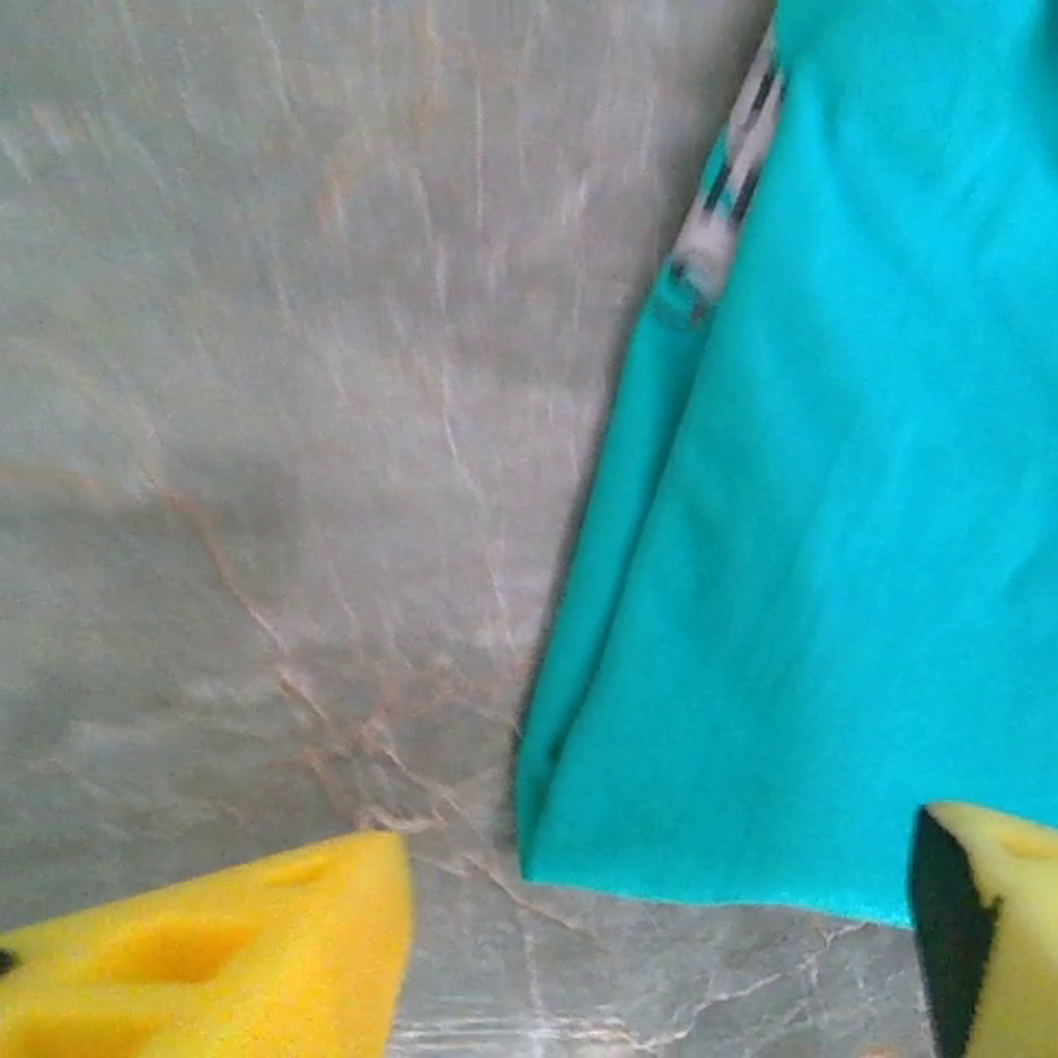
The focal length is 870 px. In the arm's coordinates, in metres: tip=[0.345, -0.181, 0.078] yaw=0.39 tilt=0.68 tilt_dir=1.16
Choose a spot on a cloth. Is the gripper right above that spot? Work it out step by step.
Cloth: at (918, 450)
Going straight down, the gripper lands at: (466, 730)
Error right in the image ≈ 0.083 m
Error up in the image ≈ 0.050 m
Image right, in the arm's axes = (cos(yaw), sin(yaw)) = (cos(0.39), sin(0.39)) = (0.925, 0.380)
Image up, in the arm's axes = (-sin(yaw), cos(yaw)) = (-0.380, 0.925)
Move = error right · image right + error up · image up = 0.083 · (0.925, 0.380) + 0.050 · (-0.380, 0.925) = (0.058, 0.078) m
New position = tip + move = (0.345, -0.181) + (0.058, 0.078) = (0.403, -0.103) m
Distance to move = √(0.058² + 0.078²) = 0.097 m
Lined up (within 0.02 m)? 0.097 ≥ 0.02, so no
